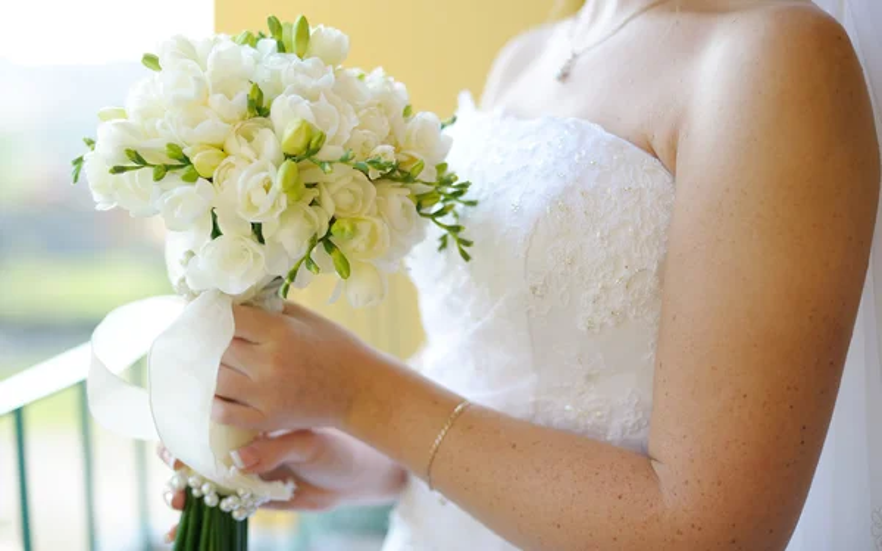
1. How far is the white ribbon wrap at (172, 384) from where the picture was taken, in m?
Maybe 0.795 metres.
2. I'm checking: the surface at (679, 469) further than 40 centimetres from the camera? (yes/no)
yes
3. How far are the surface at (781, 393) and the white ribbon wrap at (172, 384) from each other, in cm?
Roughly 36.8 centimetres in a straight line.
